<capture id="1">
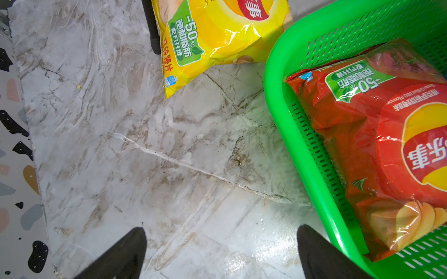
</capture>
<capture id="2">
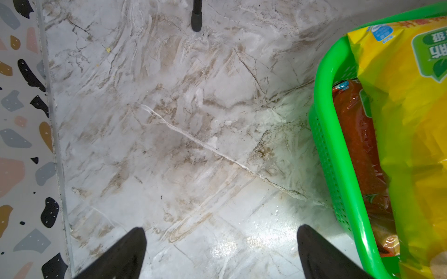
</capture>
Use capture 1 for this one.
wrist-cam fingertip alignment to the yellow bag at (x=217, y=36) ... 0.00 metres left / 0.11 metres up.
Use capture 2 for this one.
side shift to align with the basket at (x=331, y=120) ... 0.10 metres right.
